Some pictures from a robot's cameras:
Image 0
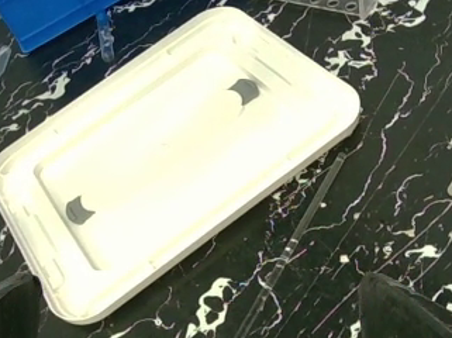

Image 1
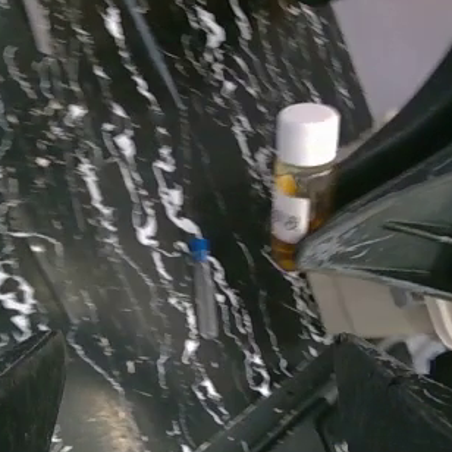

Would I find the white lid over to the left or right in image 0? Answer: left
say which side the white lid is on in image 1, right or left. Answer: right
